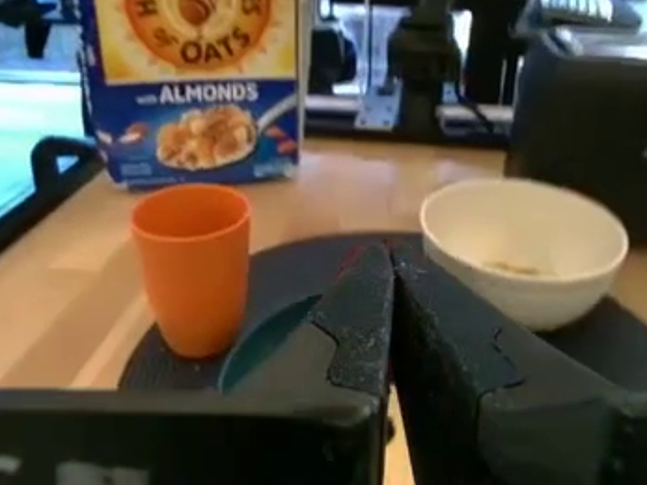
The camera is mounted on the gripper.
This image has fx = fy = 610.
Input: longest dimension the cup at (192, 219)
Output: I'd guess 4.7 inches.
